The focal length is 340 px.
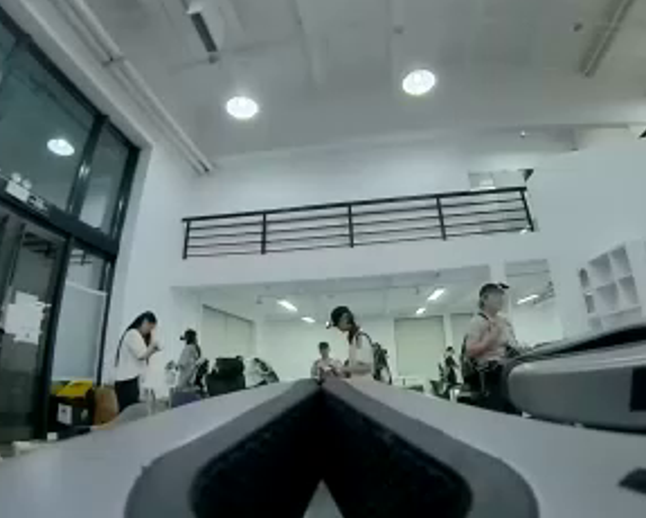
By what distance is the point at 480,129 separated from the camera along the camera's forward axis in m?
5.593

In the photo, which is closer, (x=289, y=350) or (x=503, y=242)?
(x=503, y=242)

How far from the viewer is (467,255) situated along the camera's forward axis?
16.413 ft

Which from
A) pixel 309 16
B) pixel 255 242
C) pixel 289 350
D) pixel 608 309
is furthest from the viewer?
pixel 289 350

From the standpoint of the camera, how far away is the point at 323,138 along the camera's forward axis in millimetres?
5929

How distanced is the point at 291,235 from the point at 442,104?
12.178 feet

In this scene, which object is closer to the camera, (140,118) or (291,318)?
(140,118)

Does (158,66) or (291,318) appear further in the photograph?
(291,318)

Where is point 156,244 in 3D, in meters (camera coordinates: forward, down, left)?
(5.160, -0.197, 2.685)

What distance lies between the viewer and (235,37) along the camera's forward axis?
168.21 inches

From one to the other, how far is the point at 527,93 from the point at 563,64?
94.3 cm

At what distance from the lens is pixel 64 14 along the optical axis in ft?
9.049

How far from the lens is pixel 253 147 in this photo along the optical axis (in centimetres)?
611.8

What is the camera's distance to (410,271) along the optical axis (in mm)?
5104

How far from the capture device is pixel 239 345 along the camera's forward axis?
8.276 meters

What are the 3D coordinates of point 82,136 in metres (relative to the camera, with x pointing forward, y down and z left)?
(3.903, -1.623, 3.341)

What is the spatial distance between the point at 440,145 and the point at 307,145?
8.156 ft

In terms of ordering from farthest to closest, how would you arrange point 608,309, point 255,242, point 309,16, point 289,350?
point 289,350 → point 255,242 → point 309,16 → point 608,309

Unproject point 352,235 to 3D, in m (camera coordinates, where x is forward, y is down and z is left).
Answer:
(5.404, -0.374, -0.467)

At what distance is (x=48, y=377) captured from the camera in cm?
322.8

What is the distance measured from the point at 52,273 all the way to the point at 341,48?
5.312 meters

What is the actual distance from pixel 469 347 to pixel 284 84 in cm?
519.6

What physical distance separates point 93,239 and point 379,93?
17.901ft
